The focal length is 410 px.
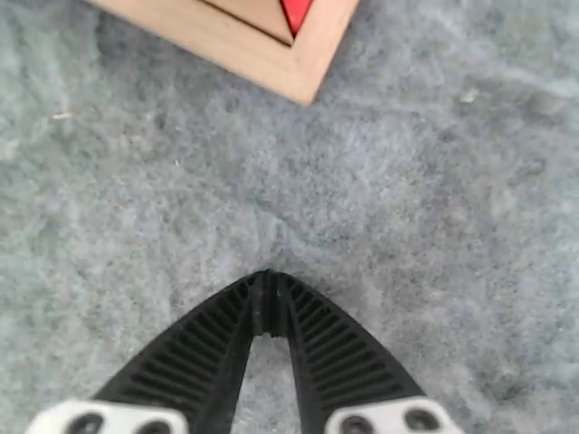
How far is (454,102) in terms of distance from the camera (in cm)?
11.2

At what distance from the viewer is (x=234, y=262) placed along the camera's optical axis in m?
0.117

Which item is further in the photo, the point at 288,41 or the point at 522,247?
the point at 522,247

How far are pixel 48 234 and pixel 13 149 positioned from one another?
0.076 ft

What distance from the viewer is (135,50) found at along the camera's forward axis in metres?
0.102

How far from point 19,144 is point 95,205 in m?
0.023

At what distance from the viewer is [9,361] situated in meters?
0.116

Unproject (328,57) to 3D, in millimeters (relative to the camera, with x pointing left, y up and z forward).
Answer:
(-7, 38, 96)

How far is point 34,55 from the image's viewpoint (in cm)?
10.0

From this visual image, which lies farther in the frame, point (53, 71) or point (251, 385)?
point (251, 385)

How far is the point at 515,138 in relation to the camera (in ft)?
0.382

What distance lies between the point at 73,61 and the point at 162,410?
0.084 meters

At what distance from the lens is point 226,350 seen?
93 millimetres

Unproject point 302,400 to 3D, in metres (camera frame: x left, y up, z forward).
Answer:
(0.000, -0.039, 0.086)

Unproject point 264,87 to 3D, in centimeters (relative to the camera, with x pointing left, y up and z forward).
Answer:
(0.9, 3.4, 10.8)

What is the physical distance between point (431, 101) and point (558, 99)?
3.7 cm

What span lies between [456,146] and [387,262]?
3.8 cm

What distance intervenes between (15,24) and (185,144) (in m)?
0.048

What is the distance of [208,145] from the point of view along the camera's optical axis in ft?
0.357

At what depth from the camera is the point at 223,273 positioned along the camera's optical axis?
0.117 metres

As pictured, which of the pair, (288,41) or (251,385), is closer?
(288,41)
